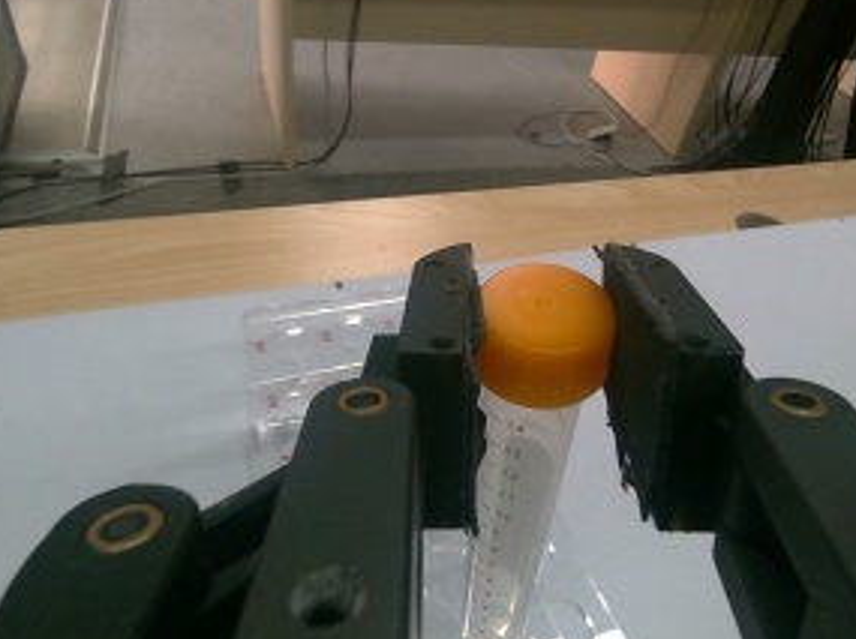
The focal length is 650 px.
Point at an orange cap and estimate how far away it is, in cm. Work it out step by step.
Pixel: (548, 310)
Endpoints: (489, 333), (612, 339)
Apparent size = sqrt((612 - 489)^2 + (339 - 333)^2) = 123 px
Real size ≈ 1.8 cm
Distance from the camera = focal length * real size / apparent size = 650 * 1.8 / 123 = 9.5 cm
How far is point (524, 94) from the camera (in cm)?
214.9
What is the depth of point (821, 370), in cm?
37.8
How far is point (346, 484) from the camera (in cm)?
5.9
